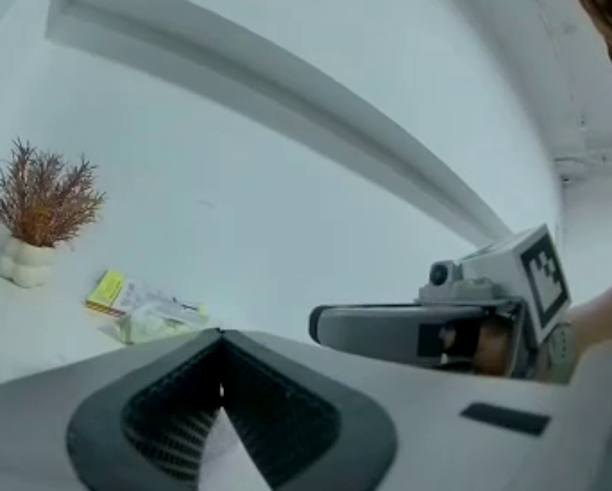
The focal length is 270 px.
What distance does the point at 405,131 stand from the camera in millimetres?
911

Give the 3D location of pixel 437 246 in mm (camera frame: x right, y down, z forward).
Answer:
(638, 17, 1345)

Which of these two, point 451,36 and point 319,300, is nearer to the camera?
point 319,300

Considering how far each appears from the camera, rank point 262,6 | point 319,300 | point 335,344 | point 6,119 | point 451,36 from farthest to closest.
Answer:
point 451,36 > point 319,300 > point 262,6 > point 6,119 > point 335,344

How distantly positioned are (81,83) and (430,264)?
151.3 centimetres

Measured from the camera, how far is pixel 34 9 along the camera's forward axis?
0.841ft

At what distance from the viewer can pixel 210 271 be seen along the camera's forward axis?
27.77 inches

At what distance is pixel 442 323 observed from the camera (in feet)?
0.505

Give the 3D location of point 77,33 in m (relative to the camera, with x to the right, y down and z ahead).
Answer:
(-0.564, -0.552, 0.397)

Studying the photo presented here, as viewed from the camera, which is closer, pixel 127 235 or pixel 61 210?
pixel 61 210

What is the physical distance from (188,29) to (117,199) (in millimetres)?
505

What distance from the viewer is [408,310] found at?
0.518ft

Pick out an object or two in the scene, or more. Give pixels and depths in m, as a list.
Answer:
- wet wipes pack (156, 316): 0.367 m

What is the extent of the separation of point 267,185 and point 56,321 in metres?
0.625

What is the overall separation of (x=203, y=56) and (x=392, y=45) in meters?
0.704

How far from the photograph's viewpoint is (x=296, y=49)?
0.619m

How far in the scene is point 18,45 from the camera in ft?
0.877

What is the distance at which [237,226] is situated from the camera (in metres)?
0.735
